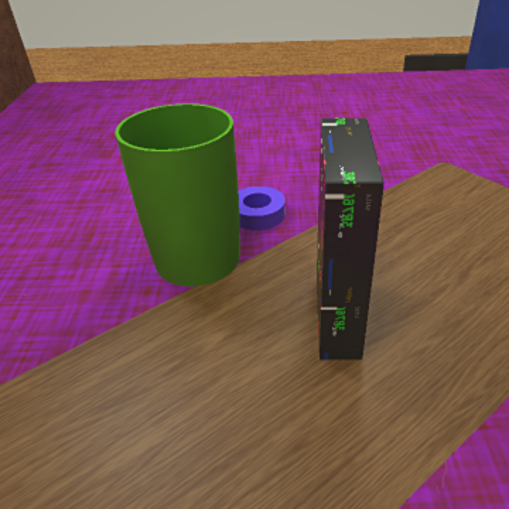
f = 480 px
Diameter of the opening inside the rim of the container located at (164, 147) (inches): 4
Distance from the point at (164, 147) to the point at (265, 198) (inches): 5
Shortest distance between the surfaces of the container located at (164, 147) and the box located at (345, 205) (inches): 3
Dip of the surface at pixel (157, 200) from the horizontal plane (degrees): 89
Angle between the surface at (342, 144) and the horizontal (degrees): 0
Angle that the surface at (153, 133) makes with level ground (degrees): 89
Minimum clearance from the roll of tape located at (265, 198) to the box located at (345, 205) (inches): 4
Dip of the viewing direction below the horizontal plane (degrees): 38
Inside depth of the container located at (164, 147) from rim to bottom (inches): 5
